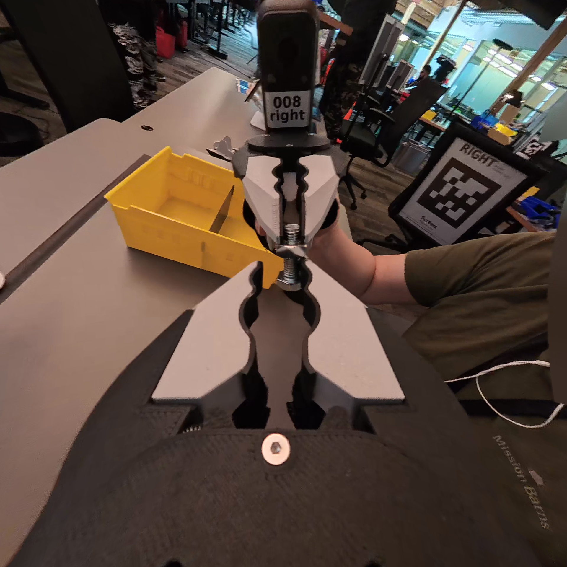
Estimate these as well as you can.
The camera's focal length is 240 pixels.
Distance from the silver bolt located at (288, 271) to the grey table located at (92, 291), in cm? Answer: Somewhere around 35.6 centimetres.
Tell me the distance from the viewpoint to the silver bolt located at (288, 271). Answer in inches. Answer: Roughly 5.5 inches from the viewpoint.
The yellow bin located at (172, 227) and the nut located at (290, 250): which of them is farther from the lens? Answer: The yellow bin, I'd say.
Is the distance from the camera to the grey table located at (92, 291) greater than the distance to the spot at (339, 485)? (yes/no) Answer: Yes.
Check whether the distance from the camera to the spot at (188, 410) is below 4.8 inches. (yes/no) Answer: Yes.
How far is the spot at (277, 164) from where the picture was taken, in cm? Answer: 17.4 centimetres.
